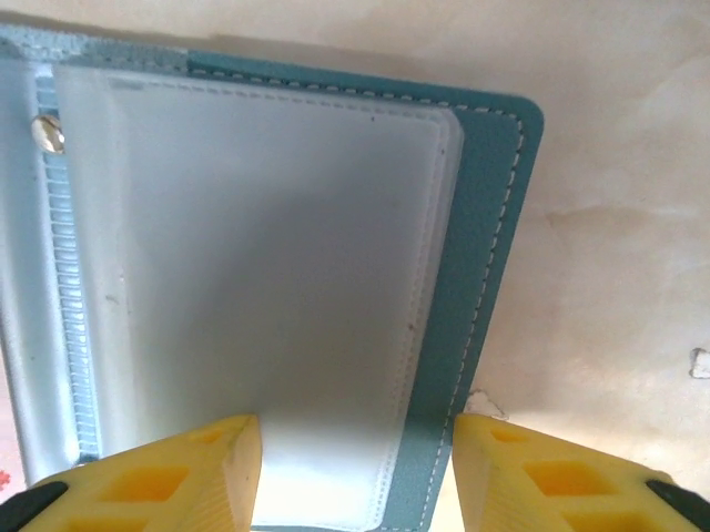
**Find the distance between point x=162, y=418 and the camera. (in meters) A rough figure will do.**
0.09m

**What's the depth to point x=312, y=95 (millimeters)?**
72mm

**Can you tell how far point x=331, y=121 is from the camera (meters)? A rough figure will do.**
0.07m

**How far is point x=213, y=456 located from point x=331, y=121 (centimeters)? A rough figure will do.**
6cm

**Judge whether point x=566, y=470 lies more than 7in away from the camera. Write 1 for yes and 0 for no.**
0

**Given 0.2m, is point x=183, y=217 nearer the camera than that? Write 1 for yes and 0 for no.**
1

